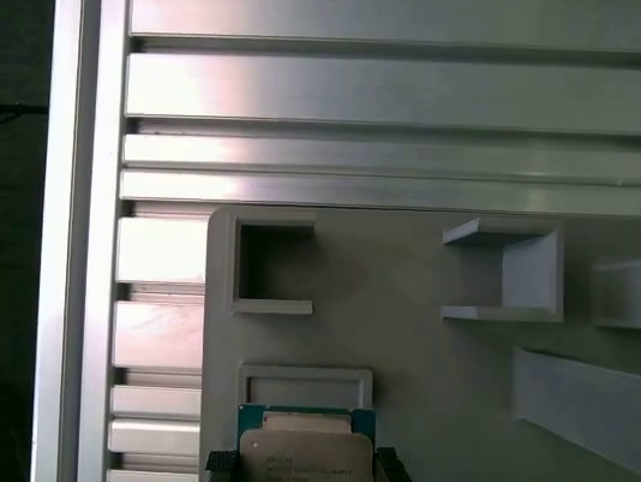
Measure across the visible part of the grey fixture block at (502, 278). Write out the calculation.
Real span: about 3.8 cm
Opposite edges: (502, 320), (503, 219)
Span in pixels = sqrt((503 - 502)^2 + (320 - 219)^2) = 101 px
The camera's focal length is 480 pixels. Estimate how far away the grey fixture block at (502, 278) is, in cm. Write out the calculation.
Depth = focal length * real span / span in pixels = 480 * 3.8 / 101 = 18.1 cm
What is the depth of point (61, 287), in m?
0.23
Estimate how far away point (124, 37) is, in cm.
22.9
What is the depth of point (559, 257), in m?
0.17
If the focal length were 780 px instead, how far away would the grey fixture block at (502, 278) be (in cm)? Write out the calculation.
Depth = focal length * real span / span in pixels = 780 * 3.8 / 101 = 29.3 cm
